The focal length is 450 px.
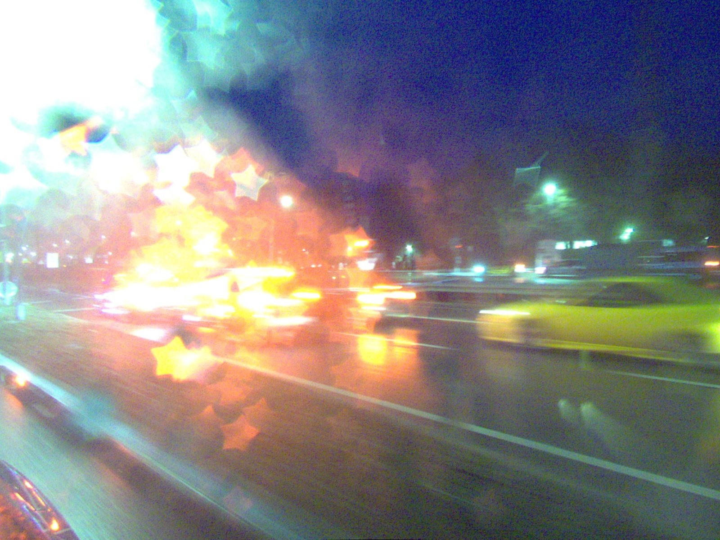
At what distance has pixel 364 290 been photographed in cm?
1129

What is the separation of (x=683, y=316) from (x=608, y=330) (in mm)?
1017

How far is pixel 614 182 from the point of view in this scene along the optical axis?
142 feet

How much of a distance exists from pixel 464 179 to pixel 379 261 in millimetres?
34191

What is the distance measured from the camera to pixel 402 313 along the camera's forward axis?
1184cm

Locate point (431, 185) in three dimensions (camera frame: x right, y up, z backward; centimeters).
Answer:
(1117, 1278, -6912)

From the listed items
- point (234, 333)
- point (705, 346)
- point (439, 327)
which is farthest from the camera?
point (439, 327)

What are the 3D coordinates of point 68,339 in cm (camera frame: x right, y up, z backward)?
(-593, -138, -948)

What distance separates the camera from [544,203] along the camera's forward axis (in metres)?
51.8

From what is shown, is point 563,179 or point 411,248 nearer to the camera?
point 563,179

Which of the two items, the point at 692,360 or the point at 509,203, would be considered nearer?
the point at 692,360

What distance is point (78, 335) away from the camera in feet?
32.9

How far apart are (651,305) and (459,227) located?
49365 mm

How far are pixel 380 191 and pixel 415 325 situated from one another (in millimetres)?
64688

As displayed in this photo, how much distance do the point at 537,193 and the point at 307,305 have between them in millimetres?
48149

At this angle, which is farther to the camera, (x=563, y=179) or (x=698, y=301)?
(x=563, y=179)

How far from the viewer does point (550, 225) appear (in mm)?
62556

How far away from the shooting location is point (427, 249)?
61.8 metres

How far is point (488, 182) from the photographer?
54.6 m

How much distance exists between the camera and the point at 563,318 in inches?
286

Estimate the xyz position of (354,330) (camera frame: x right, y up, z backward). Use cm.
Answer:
(-11, -143, -1093)

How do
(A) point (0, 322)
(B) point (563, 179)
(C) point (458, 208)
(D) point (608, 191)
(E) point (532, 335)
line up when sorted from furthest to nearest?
(C) point (458, 208), (B) point (563, 179), (D) point (608, 191), (A) point (0, 322), (E) point (532, 335)

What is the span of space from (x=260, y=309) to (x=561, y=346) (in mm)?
5589
